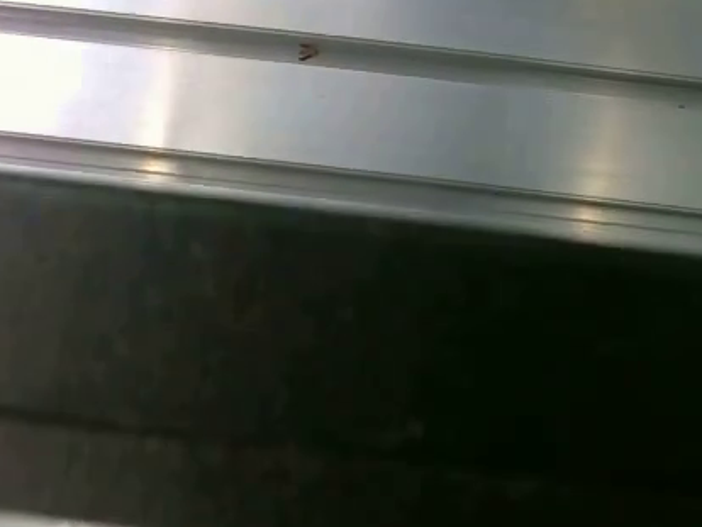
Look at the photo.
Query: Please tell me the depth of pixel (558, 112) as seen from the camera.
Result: 0.206 meters
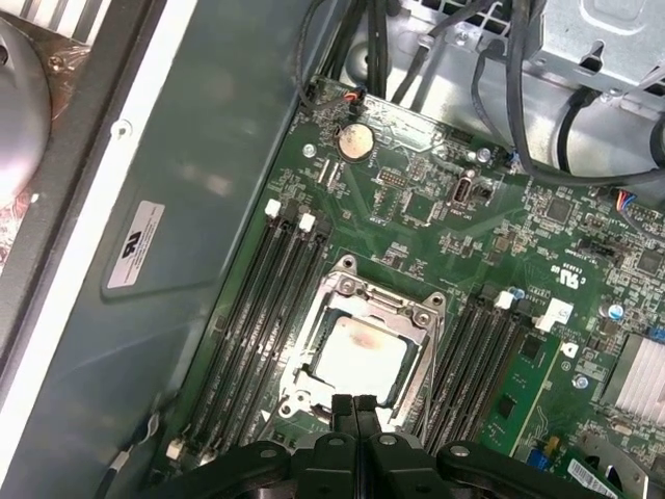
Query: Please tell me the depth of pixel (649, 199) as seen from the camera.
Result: 0.242 meters
